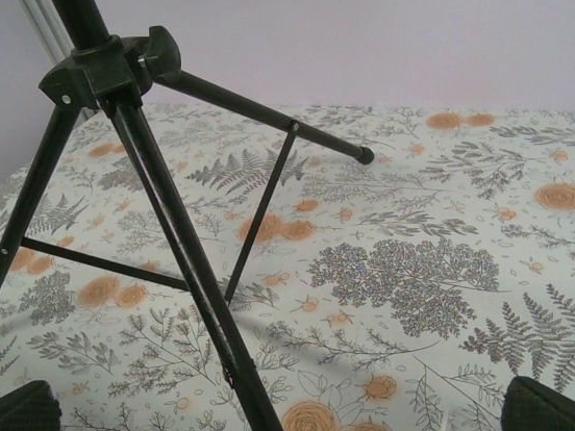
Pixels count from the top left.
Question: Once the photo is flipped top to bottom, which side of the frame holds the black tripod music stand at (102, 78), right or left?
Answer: left

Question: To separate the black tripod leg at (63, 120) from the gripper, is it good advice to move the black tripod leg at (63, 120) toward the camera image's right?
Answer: no

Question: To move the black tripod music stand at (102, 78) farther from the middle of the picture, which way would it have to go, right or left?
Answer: left

